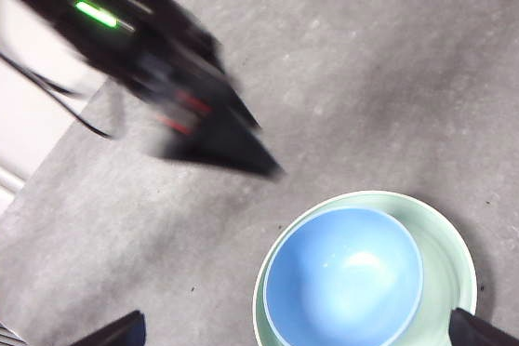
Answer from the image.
Operator: Please estimate how far the bowl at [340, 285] lies ahead of the gripper tips along its pointing axis. Measure in inches. Roughly is fine.
Robot: Projected onto the approach axis, the distance from the fingertips to the bowl comes to 9 in.
Operator: Is the bowl further left than the gripper is?
Robot: no
